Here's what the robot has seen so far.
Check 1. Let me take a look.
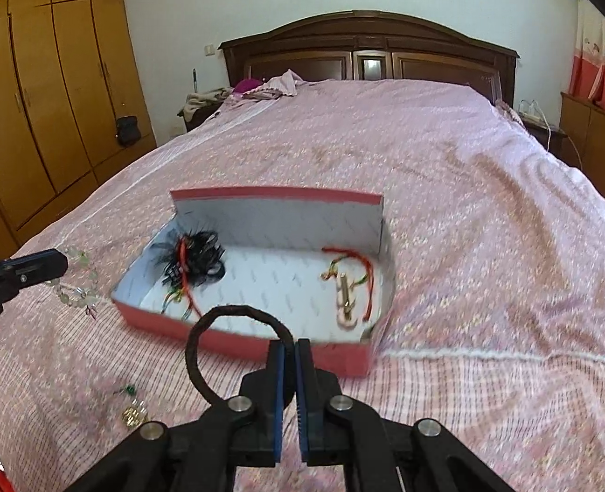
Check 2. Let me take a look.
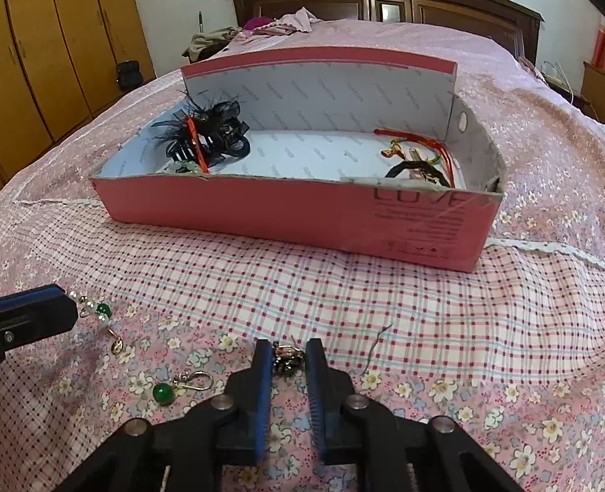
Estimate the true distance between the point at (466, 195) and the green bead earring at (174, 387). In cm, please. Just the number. 15.2
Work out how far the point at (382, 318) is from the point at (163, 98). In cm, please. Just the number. 59.6
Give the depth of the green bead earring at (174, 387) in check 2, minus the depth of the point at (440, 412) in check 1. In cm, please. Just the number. -6.6
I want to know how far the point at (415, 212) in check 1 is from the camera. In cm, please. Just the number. 39.6
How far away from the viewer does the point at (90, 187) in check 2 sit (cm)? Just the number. 24.9
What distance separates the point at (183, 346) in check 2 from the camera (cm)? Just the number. 12.0
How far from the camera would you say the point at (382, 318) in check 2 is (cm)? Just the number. 12.2
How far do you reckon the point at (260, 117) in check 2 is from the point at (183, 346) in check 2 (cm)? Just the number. 24.3
